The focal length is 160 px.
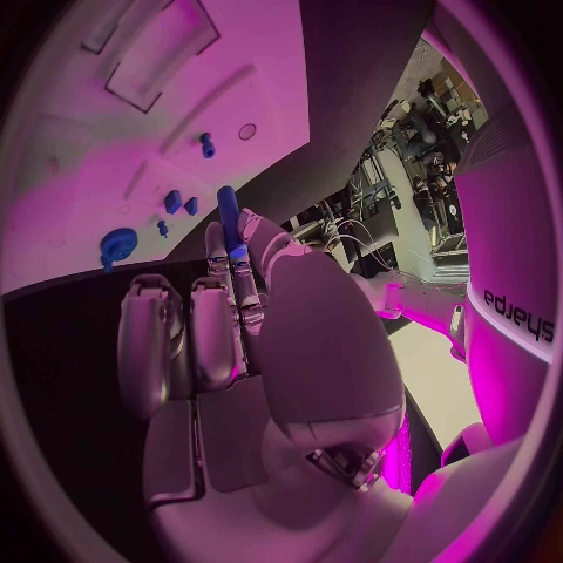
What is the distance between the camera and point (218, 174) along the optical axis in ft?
0.664

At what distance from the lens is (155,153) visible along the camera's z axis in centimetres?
11.4

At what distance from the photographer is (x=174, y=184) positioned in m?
0.166

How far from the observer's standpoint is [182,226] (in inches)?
10.97

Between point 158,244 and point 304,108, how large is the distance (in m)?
0.330

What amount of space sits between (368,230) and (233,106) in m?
1.566

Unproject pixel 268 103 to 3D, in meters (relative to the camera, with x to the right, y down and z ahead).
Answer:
(-0.010, -0.161, 0.136)

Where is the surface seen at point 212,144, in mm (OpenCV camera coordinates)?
(-67, -114, 134)

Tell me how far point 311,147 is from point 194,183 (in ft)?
0.722

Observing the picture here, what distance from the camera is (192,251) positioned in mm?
428

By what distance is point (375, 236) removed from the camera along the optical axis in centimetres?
134.4

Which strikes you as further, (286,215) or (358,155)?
(286,215)

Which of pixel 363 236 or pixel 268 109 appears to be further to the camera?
pixel 363 236

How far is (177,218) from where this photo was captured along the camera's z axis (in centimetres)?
24.3

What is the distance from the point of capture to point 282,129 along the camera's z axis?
0.610ft

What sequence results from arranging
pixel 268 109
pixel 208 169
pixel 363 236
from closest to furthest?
pixel 268 109
pixel 208 169
pixel 363 236

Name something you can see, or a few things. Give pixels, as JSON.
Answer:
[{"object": "blue peg", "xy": [229, 218]}]

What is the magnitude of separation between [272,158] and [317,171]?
0.617ft
